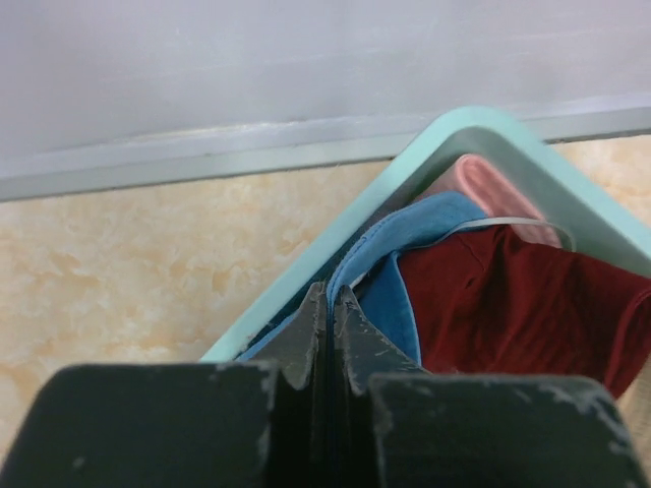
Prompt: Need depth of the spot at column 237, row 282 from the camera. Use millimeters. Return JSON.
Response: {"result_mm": 332}

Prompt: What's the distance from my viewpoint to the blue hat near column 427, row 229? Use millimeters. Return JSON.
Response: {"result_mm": 203}

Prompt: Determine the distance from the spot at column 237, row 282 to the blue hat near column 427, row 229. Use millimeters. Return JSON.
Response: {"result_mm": 186}

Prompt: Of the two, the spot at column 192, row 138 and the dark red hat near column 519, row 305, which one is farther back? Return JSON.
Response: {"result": "spot at column 192, row 138"}

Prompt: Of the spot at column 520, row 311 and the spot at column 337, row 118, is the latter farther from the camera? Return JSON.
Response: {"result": true}

